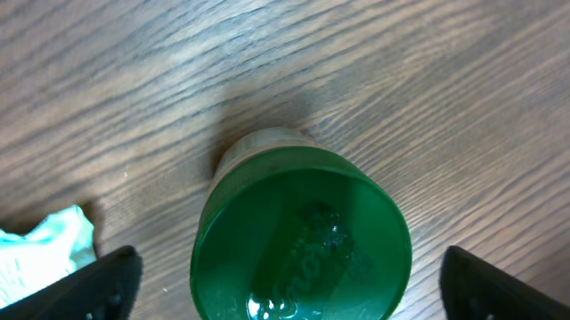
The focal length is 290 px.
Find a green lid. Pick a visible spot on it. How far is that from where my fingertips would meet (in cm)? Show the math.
Where the fingertips would meet: at (283, 263), depth ≈ 9.5 cm
Green lid: at (301, 254), depth ≈ 8.4 cm
Ahead = object depth − fingertip depth = 8.4 − 9.5 = -1.1 cm
Right of the fingertips ≈ 0.5 cm
Down from the fingertips ≈ -0.6 cm
Total distance = √(ahead² + right² + down²) = √((-1.1)² + 0.5² + (-0.6)²) = 1.3 cm
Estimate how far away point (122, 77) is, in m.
0.141
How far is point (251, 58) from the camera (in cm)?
14.7
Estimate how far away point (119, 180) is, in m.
0.151
